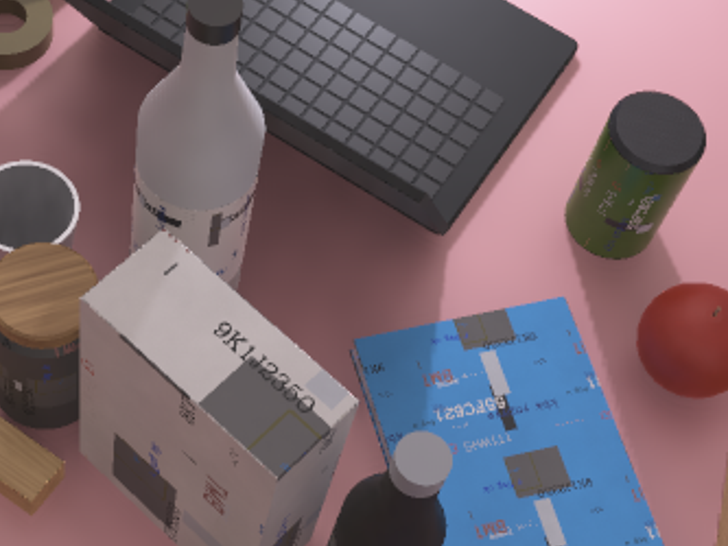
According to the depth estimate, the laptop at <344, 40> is 124.9 centimeters from the camera.
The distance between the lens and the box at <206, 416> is 86.8 centimeters.
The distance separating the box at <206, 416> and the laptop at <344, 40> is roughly 46.0 centimeters.
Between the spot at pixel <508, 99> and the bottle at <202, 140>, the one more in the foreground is the bottle at <202, 140>.
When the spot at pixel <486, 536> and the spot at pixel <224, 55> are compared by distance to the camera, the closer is the spot at pixel <224, 55>.
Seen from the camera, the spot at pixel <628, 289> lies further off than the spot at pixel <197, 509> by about 21.8 centimeters.
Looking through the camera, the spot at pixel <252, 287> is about 115.1 centimeters away.
